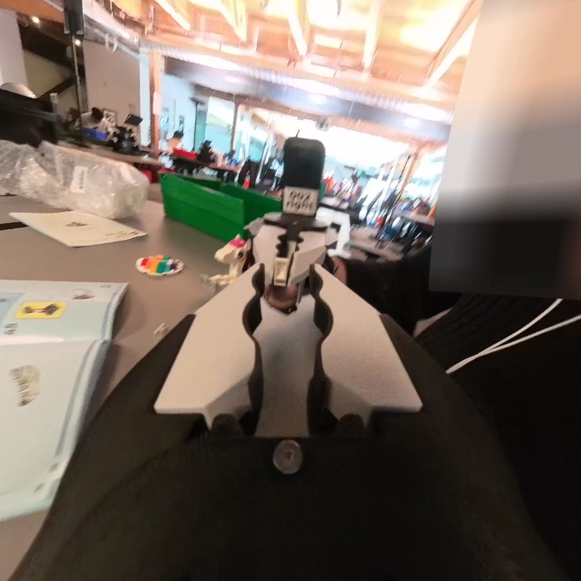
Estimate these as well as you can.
is pixel (x=372, y=35) nearer to camera compared to pixel (x=269, y=223)
(Y/N) Answer: N
Tell me: pixel (x=290, y=333) or pixel (x=368, y=85), which is nearer the camera? Answer: pixel (x=290, y=333)
how far past pixel (x=64, y=510) is pixel (x=114, y=267), depth-wise Answer: 303 mm
How far away does pixel (x=440, y=122) sit from the point where this was shot? Answer: 4910 mm
How far is pixel (x=269, y=223) to pixel (x=368, y=85)? Answer: 6104 mm
how far between pixel (x=290, y=333) and pixel (x=64, y=510) Answer: 265 mm
How long would a straight line from pixel (x=440, y=122) to pixel (x=114, y=267) be? Answer: 6539 mm
